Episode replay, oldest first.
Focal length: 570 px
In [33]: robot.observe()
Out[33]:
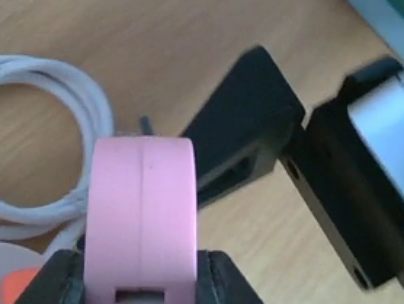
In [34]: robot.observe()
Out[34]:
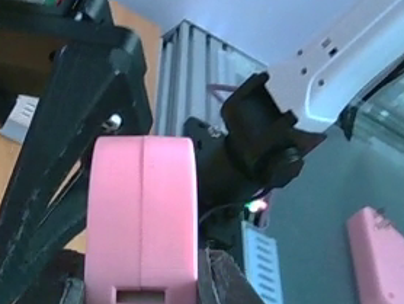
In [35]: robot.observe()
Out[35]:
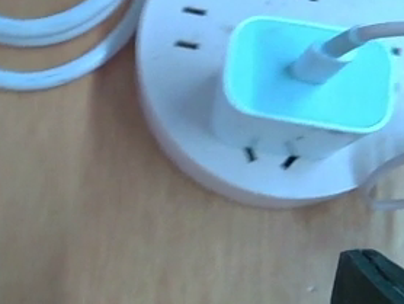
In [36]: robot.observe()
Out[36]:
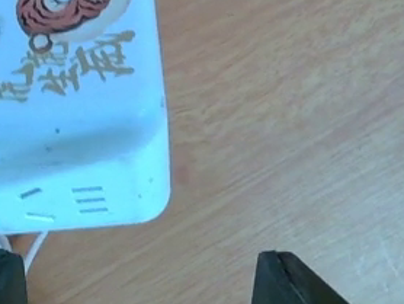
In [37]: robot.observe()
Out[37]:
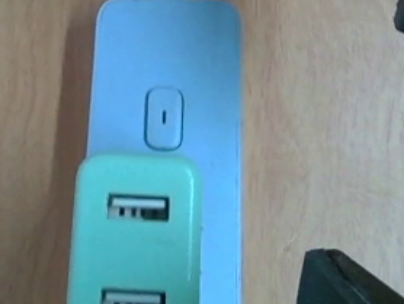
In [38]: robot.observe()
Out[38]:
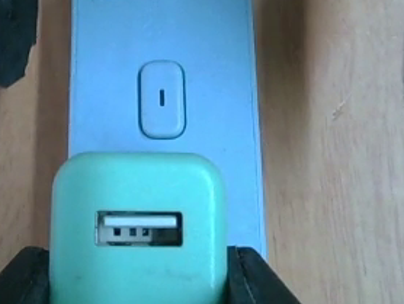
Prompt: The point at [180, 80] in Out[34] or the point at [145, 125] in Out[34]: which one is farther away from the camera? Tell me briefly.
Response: I think the point at [180, 80] in Out[34].

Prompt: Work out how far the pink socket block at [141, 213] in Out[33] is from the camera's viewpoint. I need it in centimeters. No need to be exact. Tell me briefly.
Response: It's about 9 cm away.

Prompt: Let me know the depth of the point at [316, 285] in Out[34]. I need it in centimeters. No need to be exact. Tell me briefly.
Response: Close to 64 cm.

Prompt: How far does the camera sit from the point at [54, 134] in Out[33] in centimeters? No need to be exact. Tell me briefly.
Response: It's roughly 32 cm from the lens.

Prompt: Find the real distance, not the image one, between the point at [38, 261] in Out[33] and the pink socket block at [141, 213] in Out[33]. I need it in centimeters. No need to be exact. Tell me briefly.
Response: ~20 cm

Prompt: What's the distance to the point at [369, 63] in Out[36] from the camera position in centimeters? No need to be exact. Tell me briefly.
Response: Its depth is about 20 cm.

